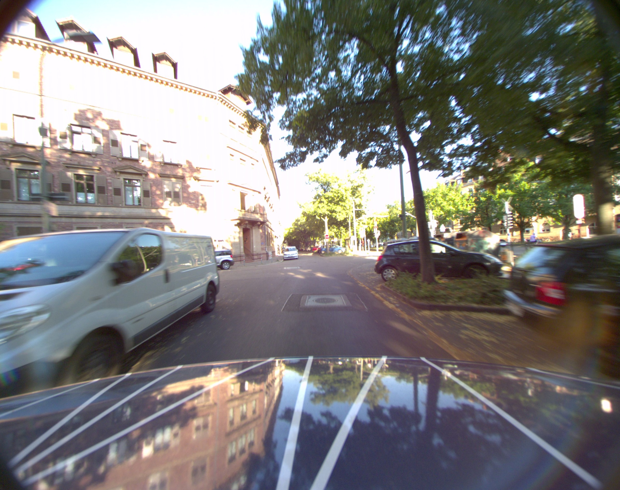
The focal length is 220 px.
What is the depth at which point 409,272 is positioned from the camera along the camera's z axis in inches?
298

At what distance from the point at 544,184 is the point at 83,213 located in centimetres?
2651

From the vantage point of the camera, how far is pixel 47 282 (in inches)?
87.5

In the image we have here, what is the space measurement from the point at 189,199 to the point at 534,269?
2275cm

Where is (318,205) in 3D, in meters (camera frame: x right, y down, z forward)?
(0.99, -6.09, 31.72)

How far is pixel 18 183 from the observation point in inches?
592

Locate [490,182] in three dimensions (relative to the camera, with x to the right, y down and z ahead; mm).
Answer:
(7939, -2879, 9618)

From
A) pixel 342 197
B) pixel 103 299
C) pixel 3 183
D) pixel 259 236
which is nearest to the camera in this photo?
pixel 103 299

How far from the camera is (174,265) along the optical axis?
4.01 m

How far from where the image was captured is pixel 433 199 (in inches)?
1463

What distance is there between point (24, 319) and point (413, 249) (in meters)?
8.45

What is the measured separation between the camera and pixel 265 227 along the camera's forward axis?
89.1 ft

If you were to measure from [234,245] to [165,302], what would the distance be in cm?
1965

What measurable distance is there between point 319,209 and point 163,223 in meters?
19.2

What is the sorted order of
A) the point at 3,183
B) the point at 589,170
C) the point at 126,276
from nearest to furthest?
the point at 126,276 < the point at 589,170 < the point at 3,183

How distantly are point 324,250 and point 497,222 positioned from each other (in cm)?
4658

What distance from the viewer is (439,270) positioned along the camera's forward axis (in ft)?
23.2

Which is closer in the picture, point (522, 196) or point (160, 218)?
point (160, 218)

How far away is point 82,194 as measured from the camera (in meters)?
16.7

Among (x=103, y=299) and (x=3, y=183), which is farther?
(x=3, y=183)

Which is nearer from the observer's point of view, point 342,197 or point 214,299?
point 214,299

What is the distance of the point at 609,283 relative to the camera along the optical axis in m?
2.33

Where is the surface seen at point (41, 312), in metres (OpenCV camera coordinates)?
(-2.51, 0.60, 2.02)
